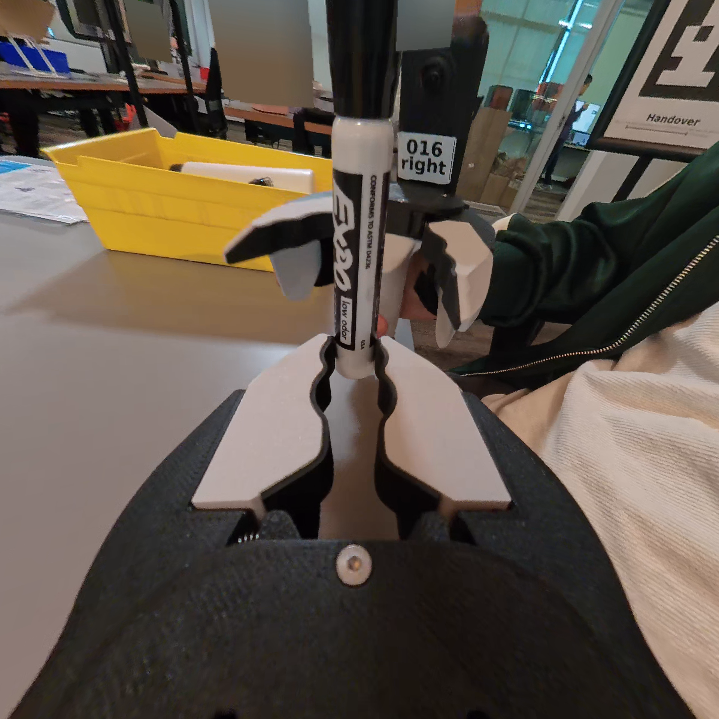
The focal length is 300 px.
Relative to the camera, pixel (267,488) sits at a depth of 6.6 centimeters.
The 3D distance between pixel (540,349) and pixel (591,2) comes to 648.8 centimeters.
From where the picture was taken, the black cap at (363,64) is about 6.7 centimeters away.
